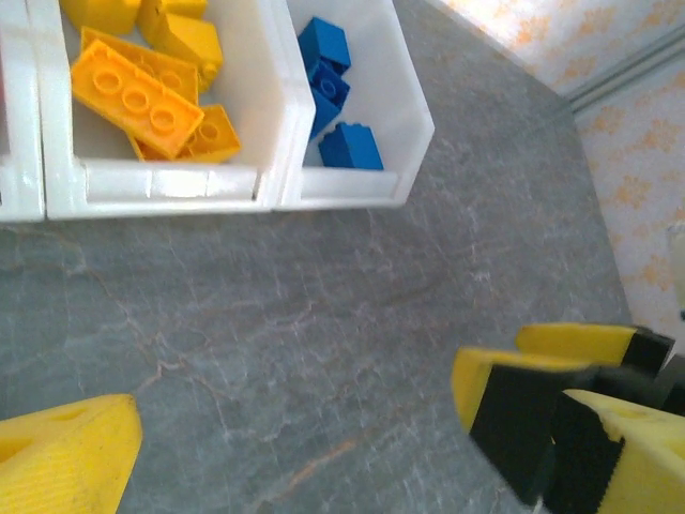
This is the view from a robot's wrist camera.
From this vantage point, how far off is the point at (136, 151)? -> Close to 9.0 in.
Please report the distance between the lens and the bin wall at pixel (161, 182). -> Estimated at 8.4 in.
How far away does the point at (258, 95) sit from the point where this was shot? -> It's about 9.8 in away.
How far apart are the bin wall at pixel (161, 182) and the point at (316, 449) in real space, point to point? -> Straight line: 7.2 in.
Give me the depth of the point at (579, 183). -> Depth: 25.7 in.
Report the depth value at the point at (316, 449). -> Approximately 10.4 in.
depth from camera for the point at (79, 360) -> I'd say 8.1 in.
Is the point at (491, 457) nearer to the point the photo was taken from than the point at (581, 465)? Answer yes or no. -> no
